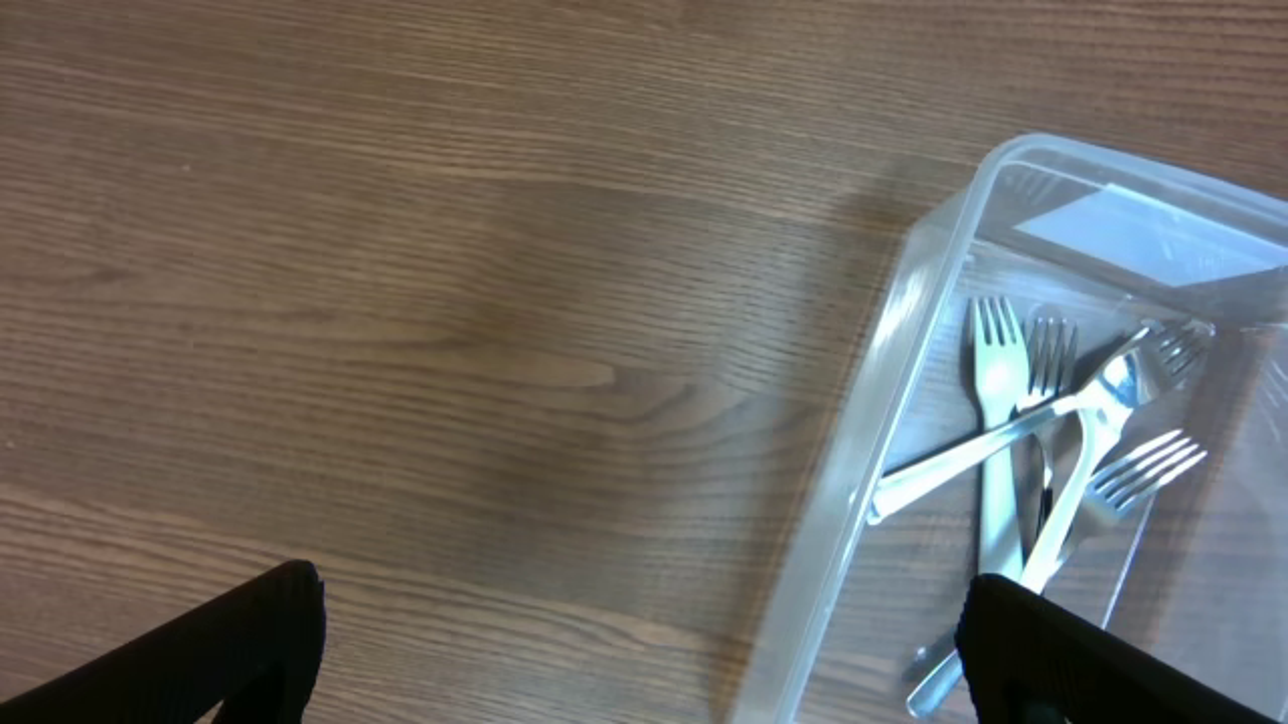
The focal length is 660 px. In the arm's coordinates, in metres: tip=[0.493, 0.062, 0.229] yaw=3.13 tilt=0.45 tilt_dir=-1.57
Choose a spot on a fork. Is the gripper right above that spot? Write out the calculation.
Fork: pixel (1130, 481)
Where the gripper would land: (646, 429)
Offset right in the image ≈ 0.245 m
Offset up in the image ≈ -0.024 m
Image right, in the arm's axes = (cos(yaw), sin(yaw)) = (cos(3.13), sin(3.13)) = (-1.000, 0.012)
Image up, in the arm's axes = (-sin(yaw), cos(yaw)) = (-0.012, -1.000)
Move = offset right · image right + offset up · image up = 0.245 · (-1.000, 0.012) + (-0.024) · (-0.012, -1.000) = (-0.245, 0.027) m
New position = tip + move = (0.493, 0.062) + (-0.245, 0.027) = (0.248, 0.089) m
Distance to move = √((-0.245)² + 0.027²) = 0.246 m
Lined up (within 0.02 m)? 0.246 ≥ 0.02, so no
